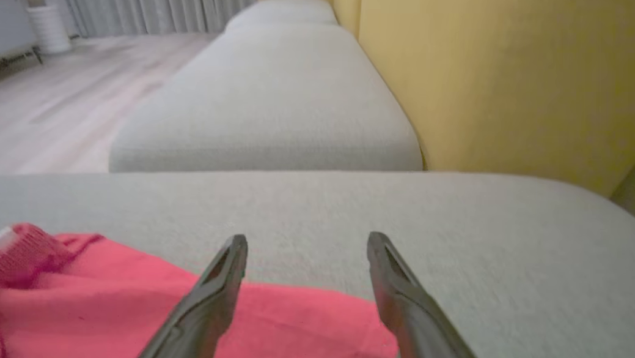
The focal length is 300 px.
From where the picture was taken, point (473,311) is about 7.9 inches away.
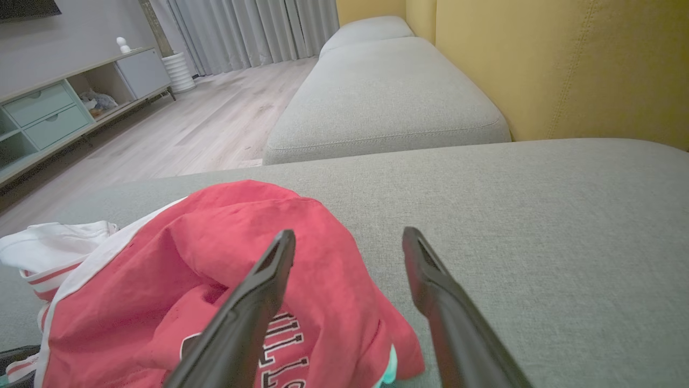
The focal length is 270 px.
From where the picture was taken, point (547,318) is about 7.4 inches away.
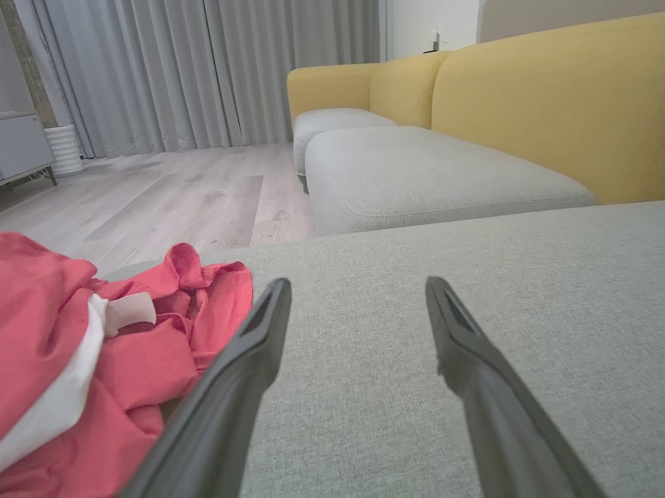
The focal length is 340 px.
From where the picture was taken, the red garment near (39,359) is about 6.2 inches away.
